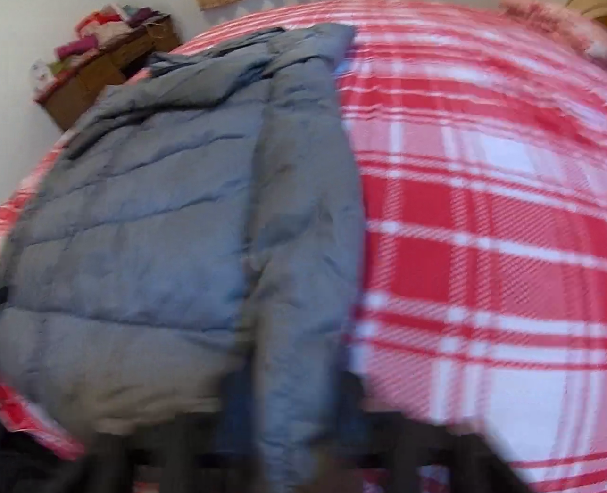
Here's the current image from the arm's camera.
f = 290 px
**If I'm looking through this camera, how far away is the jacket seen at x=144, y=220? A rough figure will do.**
0.16 meters.

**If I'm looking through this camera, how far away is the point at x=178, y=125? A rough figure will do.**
0.23 meters.

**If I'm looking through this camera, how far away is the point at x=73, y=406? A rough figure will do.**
0.10 meters.

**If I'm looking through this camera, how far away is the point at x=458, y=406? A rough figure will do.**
0.08 meters.

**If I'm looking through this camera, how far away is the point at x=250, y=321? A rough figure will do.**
0.12 meters.

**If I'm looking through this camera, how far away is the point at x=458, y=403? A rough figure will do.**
0.09 meters.

